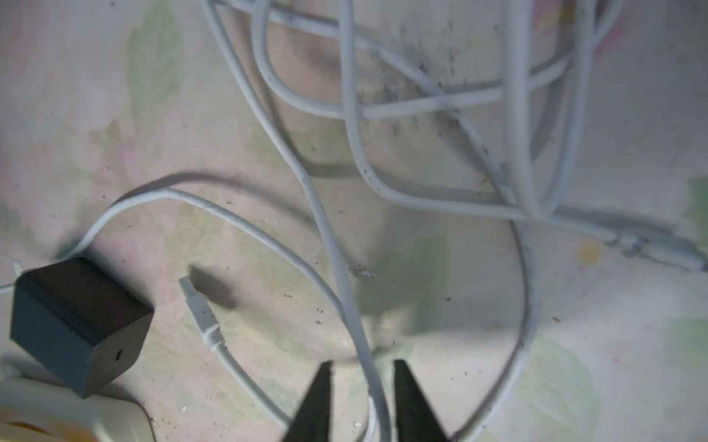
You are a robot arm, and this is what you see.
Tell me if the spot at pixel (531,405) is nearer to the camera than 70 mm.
No

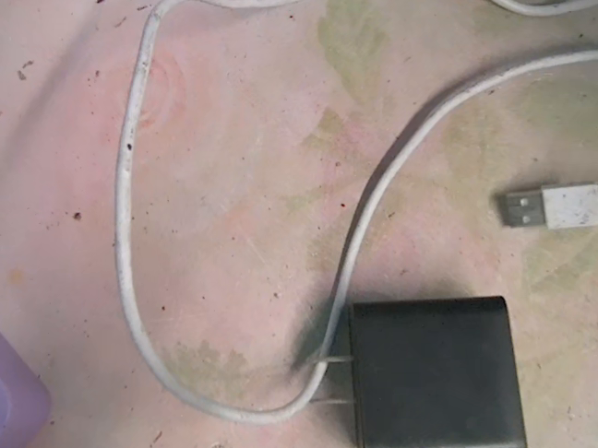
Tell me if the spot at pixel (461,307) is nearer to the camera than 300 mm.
Yes

